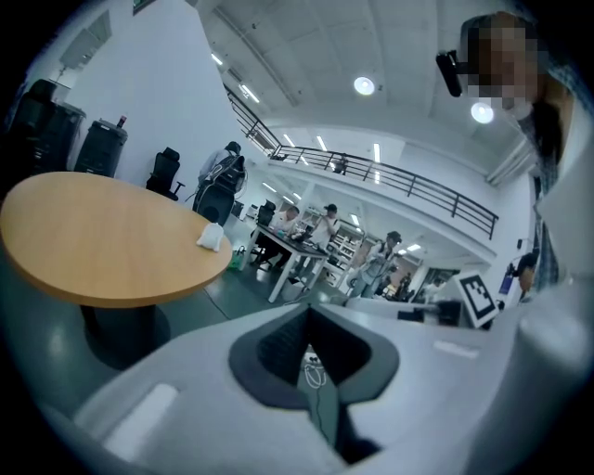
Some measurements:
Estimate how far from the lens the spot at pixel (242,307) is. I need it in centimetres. 115.2 centimetres
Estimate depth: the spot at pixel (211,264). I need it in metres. 0.391 metres
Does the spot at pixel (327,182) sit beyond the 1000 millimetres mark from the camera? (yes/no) Yes
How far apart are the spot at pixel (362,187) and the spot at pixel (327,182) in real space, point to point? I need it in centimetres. 92.8 centimetres
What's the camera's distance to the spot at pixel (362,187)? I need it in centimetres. 285.0 centimetres
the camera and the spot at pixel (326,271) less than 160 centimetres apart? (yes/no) No
